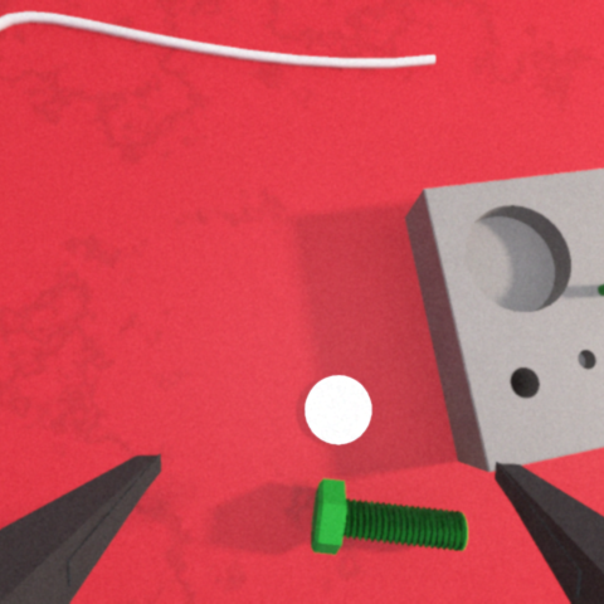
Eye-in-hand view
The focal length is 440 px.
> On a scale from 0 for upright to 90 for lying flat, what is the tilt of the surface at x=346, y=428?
about 90 deg
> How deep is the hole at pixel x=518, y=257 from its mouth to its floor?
about 1 cm
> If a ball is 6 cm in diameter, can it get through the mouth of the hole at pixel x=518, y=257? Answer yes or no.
no
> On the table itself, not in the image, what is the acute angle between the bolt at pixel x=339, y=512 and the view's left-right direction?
about 9 deg
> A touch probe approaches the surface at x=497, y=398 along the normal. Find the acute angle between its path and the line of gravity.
about 0 deg
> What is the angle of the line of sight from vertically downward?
about 13 deg
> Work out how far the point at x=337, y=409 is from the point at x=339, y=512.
about 3 cm
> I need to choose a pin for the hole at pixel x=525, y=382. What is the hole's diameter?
about 1 cm
